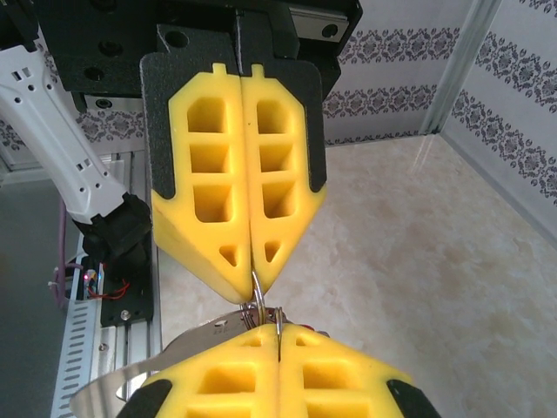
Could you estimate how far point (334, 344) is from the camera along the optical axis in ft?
0.255

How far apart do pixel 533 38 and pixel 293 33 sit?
78.5cm

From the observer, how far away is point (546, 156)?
66.5 centimetres

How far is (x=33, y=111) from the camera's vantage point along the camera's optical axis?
0.352 meters

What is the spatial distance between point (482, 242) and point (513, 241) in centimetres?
6.1

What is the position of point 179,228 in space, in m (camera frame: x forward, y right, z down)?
(0.089, -0.026, 0.004)

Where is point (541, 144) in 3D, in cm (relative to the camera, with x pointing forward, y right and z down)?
(67.1, 52.1, -13.6)

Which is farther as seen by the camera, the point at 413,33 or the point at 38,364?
the point at 413,33

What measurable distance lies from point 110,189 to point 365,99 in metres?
0.634

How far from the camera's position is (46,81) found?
35.8 centimetres

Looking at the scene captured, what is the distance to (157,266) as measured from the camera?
1.821ft

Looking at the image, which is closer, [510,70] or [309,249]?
[309,249]

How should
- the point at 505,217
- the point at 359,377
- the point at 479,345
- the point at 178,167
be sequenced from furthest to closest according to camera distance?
the point at 505,217
the point at 479,345
the point at 178,167
the point at 359,377

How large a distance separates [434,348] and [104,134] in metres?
0.722

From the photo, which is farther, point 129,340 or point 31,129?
point 129,340

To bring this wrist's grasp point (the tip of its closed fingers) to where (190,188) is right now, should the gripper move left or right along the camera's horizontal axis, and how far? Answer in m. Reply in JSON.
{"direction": "left", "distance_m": 0.024}

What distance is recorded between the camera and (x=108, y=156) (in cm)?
73.9

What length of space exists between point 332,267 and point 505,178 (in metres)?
0.484

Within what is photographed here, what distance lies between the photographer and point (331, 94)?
31.24 inches

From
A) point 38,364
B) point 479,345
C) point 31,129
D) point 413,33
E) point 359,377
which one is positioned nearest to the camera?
point 359,377

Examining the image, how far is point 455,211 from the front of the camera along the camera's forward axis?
2.251ft

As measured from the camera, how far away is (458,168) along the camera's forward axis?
2.576ft

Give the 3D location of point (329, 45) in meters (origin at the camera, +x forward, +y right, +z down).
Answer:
(0.135, 0.020, -0.066)

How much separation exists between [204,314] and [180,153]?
454 millimetres

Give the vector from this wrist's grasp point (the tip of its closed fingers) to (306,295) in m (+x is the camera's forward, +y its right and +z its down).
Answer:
(0.442, 0.043, 0.094)

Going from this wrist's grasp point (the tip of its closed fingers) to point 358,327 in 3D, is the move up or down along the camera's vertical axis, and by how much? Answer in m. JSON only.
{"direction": "down", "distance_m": 0.135}

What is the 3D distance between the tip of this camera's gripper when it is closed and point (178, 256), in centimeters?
4.0
